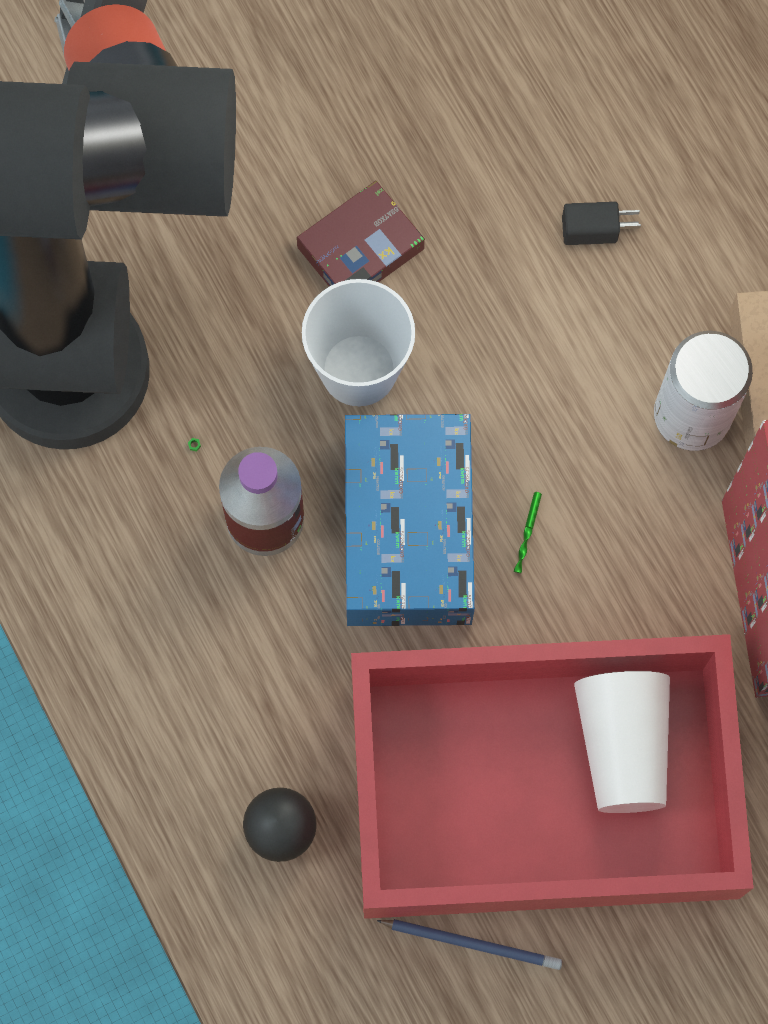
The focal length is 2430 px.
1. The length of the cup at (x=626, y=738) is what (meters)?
0.11
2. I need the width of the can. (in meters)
0.06
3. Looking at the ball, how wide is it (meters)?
0.06
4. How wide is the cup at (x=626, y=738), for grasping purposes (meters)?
0.06
